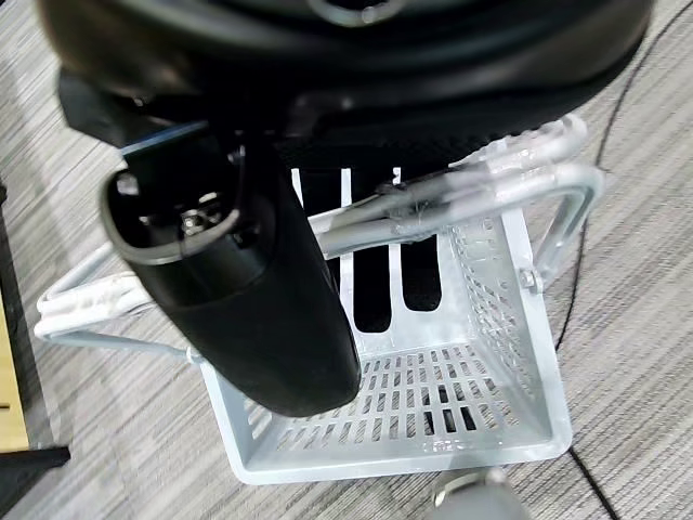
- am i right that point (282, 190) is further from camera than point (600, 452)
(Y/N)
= N
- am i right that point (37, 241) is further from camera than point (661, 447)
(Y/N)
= Y
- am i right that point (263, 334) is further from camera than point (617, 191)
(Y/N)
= N
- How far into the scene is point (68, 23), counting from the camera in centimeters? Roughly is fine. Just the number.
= 4
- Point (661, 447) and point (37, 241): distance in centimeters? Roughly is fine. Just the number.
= 181
